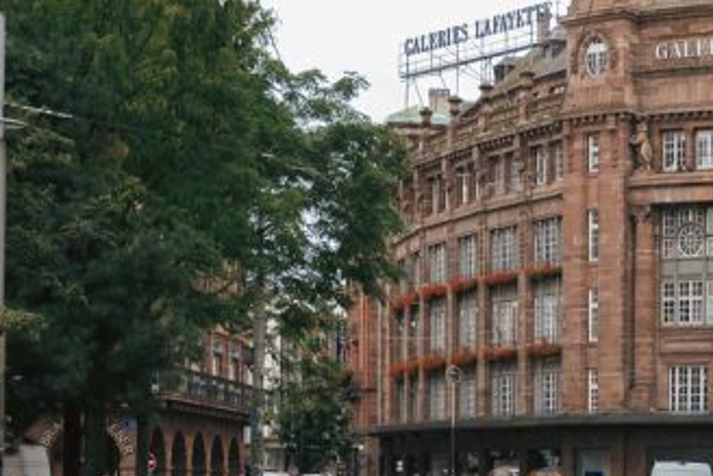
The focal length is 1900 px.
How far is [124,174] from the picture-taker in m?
37.8

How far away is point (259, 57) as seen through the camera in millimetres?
43723

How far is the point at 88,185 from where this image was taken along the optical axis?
3611 centimetres

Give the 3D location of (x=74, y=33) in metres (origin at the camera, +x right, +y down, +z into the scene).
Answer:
(-5.28, -3.83, 36.52)

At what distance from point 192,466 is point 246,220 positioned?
37685mm

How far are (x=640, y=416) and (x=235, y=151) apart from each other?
139 feet

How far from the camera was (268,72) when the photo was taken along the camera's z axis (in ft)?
150

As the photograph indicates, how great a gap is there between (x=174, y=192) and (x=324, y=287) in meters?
9.00

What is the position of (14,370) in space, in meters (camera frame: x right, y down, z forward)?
(-6.35, 2.48, 35.78)

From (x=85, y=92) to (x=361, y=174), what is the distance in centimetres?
1289

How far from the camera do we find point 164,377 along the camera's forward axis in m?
39.1

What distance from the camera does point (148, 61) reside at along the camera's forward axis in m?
36.5

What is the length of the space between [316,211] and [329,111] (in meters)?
2.52

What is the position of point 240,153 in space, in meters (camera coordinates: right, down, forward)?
(-2.39, -1.74, 39.64)

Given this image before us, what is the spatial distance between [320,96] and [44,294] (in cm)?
1448

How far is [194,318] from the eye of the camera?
4010cm

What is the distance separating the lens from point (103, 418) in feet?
138

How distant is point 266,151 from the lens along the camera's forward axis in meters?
45.1
